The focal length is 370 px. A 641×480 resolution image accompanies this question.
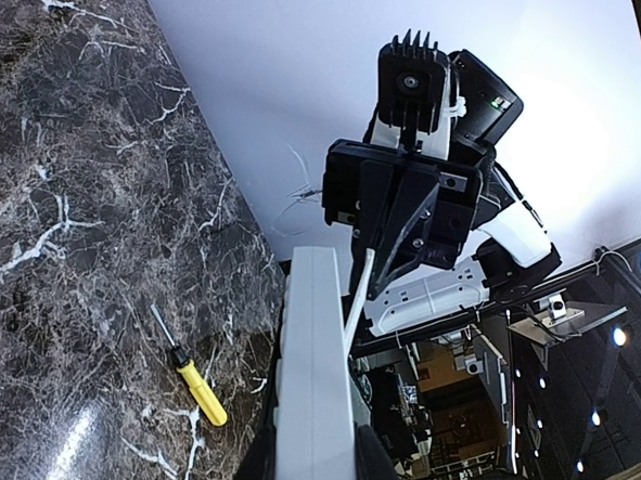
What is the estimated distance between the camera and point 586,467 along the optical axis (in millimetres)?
3402

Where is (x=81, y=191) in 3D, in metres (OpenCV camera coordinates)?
(-0.210, -0.044, 0.281)

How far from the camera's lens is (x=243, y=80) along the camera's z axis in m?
0.64

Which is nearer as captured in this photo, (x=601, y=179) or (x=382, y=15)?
(x=382, y=15)

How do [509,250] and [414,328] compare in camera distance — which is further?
[414,328]

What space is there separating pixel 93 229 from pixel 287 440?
28.5 centimetres

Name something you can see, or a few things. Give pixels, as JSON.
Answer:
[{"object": "thin white cover", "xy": [359, 301]}]

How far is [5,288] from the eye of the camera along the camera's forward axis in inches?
7.15

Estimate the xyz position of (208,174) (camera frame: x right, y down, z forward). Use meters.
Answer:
(-0.171, -0.100, 0.548)

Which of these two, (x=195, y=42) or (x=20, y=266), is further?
(x=195, y=42)

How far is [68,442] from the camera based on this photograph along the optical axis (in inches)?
7.25

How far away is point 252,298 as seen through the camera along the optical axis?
0.55 meters

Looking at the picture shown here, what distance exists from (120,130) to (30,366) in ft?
0.90

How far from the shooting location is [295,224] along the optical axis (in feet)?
2.53

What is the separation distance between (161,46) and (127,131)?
0.24 meters

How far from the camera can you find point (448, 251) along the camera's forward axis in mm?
236

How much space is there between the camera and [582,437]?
11.502 ft

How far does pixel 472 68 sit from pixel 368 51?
430 millimetres
